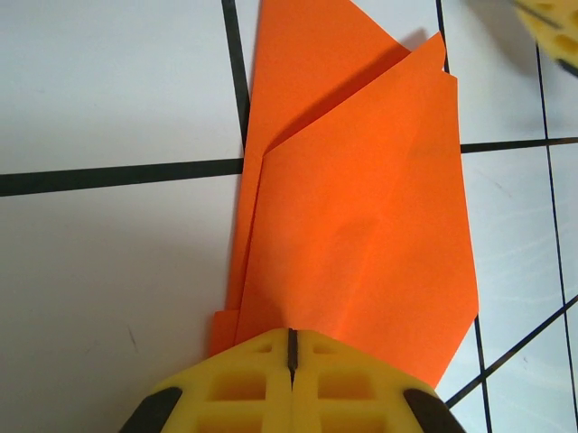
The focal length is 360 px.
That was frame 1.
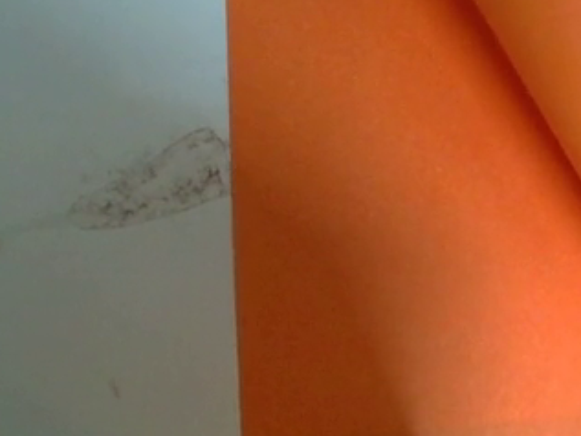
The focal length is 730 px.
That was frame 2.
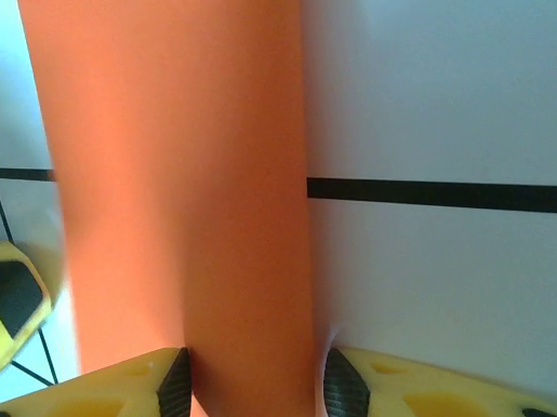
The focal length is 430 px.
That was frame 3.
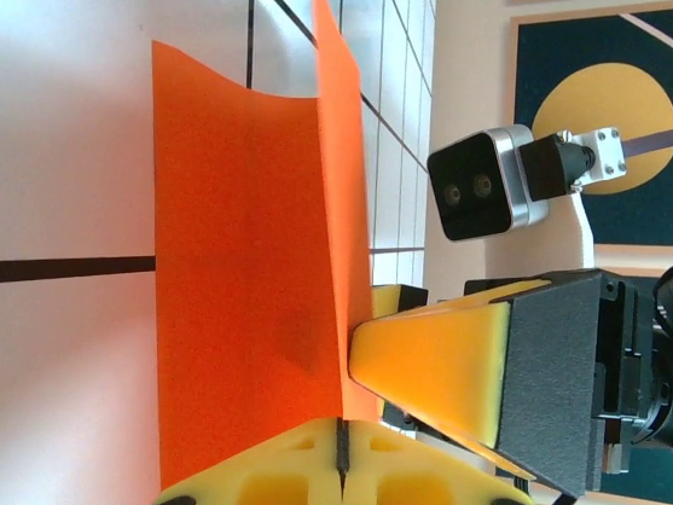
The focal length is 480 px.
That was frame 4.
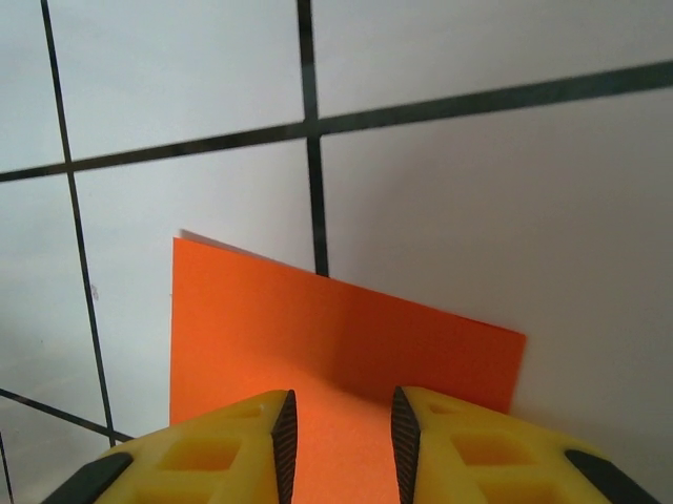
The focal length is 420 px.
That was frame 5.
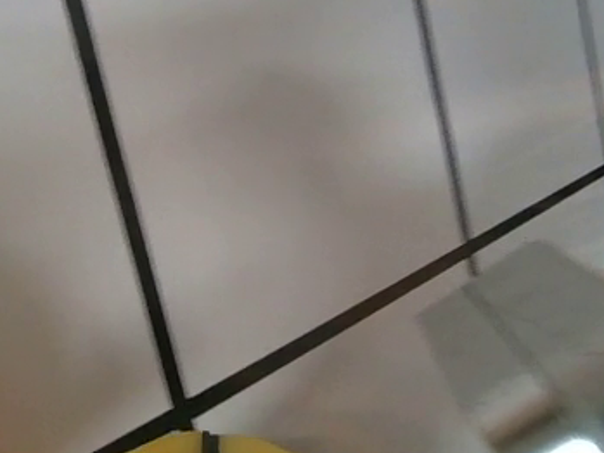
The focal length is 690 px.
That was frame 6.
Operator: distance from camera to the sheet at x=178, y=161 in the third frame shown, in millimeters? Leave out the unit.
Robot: 87
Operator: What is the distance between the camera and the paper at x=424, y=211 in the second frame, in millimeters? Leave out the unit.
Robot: 81
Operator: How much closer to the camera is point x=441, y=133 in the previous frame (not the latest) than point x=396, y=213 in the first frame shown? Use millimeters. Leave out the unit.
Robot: 45
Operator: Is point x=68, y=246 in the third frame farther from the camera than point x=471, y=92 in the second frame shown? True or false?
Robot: true
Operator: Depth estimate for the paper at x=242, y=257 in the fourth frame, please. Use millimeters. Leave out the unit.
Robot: 168
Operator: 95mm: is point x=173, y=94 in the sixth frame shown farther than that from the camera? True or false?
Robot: true
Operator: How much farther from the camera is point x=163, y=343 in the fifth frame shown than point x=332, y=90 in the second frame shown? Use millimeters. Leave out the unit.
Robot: 59
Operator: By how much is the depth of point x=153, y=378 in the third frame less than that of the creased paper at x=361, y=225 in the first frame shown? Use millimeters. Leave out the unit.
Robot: 38
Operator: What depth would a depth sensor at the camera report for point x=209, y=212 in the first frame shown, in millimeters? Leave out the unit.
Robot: 87
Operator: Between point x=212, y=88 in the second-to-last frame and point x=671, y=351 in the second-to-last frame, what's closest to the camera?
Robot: point x=671, y=351 in the second-to-last frame
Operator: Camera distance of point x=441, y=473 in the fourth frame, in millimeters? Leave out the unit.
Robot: 69
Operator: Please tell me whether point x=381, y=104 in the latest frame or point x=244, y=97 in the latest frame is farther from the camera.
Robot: point x=381, y=104 in the latest frame
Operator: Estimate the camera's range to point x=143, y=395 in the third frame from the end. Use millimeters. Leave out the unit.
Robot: 122
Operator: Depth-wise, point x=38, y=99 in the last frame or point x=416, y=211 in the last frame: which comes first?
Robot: point x=38, y=99 in the last frame
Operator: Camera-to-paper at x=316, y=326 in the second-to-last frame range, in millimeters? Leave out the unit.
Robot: 102
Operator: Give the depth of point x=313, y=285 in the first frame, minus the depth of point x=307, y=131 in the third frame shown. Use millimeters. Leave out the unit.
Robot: 23
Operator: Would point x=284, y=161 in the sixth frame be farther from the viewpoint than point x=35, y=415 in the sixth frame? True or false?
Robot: true
